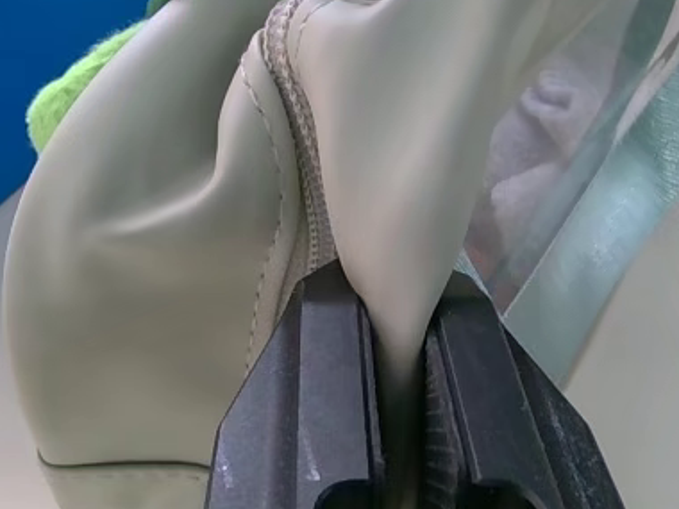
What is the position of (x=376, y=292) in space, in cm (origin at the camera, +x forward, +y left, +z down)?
(7.7, -0.4, 0.4)

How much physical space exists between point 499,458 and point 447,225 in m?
0.025

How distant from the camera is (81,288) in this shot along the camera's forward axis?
0.355ft

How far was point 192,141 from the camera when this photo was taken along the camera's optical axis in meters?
0.106

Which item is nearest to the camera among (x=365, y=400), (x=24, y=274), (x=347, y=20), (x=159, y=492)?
(x=365, y=400)

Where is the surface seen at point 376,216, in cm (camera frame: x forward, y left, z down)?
(7.8, -0.4, -0.4)

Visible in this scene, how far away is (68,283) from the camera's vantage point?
0.108 m

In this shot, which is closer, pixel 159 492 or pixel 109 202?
pixel 109 202

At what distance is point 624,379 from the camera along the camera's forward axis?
21.9cm

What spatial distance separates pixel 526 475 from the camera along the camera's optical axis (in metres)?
0.062

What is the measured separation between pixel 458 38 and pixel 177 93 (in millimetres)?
45

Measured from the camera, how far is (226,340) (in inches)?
4.41

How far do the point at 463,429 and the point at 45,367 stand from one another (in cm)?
8.0

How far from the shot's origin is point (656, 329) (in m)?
0.230

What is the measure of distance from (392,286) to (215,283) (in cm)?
3.9

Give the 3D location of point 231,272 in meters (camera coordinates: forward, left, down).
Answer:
(0.104, 0.016, 0.003)

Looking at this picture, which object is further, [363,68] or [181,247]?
[181,247]

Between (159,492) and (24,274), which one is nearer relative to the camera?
(24,274)

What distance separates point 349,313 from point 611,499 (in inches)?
1.18

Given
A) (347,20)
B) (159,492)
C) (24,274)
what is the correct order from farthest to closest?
(159,492), (24,274), (347,20)

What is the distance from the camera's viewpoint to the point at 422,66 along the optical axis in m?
0.080

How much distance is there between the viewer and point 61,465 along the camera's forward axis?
5.28 inches
